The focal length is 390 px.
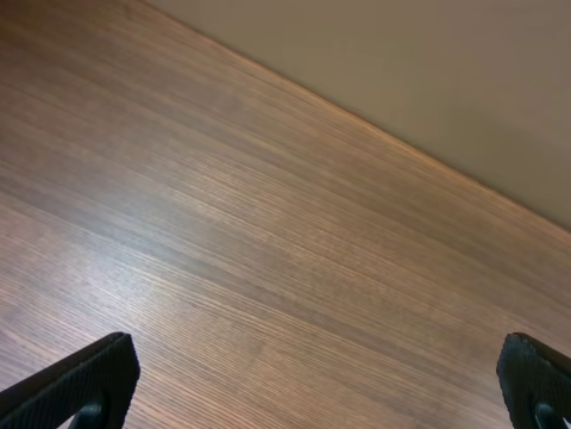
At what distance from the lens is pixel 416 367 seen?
37.4cm

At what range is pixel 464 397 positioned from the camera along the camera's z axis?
368 mm

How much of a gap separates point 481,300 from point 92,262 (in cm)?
40.1

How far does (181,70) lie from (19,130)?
0.179 m

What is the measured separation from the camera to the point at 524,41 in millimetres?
299

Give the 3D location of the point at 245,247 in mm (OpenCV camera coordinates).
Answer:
(-40, 34, 402)

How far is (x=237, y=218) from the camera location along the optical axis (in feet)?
1.354

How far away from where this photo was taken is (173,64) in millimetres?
476

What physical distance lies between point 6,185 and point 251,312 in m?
0.270

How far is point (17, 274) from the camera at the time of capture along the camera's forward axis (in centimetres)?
37.1

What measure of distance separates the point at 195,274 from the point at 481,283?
30.9cm

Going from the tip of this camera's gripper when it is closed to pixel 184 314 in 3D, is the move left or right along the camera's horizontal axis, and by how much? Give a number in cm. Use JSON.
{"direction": "left", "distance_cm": 10.2}

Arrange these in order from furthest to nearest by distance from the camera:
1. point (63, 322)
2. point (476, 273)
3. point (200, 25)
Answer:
point (200, 25)
point (476, 273)
point (63, 322)

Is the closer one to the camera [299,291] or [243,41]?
[299,291]

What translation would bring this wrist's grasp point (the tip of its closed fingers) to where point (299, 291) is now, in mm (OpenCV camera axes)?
(6, 43, 296)

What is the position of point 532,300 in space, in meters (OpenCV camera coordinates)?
(0.282, 0.099, 0.413)

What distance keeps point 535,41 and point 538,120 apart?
3.47 inches

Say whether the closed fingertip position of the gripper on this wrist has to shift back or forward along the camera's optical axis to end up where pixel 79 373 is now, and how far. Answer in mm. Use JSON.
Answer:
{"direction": "back", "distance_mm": 17}

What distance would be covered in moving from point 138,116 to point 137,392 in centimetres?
28.3

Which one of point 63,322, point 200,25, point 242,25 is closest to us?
point 63,322

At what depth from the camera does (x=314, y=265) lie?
1.320ft

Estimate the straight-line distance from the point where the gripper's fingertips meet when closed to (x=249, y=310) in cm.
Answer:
29.4

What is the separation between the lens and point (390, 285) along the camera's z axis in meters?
0.402

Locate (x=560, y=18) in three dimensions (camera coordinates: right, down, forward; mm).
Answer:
(207, -148, 270)

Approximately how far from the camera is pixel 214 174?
0.429 metres

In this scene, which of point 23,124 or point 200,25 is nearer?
point 23,124

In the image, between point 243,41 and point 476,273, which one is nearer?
point 476,273
